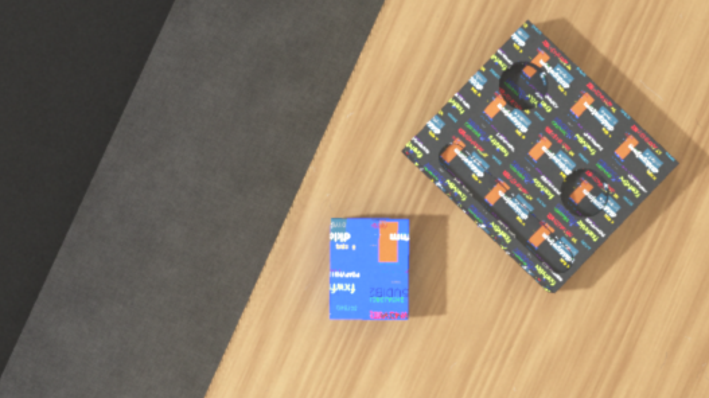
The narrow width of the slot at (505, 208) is 3 centimetres.
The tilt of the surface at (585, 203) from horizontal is 0°.
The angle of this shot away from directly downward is 3°.
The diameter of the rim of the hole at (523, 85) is 4 centimetres.
